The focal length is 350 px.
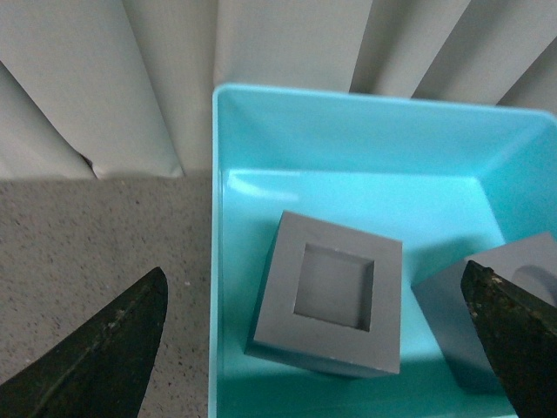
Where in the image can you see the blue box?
[365,131]

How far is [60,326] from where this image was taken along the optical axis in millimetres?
261

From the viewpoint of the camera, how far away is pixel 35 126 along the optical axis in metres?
0.257

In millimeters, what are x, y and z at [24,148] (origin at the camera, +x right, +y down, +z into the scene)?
(-207, -54, 281)

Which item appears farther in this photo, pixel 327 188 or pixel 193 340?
pixel 327 188

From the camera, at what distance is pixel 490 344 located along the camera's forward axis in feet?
0.295

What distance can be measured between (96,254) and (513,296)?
29.7 cm

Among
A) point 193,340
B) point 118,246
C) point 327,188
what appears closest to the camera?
point 193,340

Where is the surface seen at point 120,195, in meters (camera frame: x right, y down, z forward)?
(-0.146, -0.017, 0.322)

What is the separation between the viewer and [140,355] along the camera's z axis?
0.274 feet

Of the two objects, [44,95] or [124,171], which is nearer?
[44,95]

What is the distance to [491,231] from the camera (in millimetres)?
379

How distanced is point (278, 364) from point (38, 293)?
195mm

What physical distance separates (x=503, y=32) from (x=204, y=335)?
0.331m

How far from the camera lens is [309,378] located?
0.865 ft

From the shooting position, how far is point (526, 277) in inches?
10.57

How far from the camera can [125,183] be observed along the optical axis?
1.079 ft

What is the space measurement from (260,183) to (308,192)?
0.164 ft
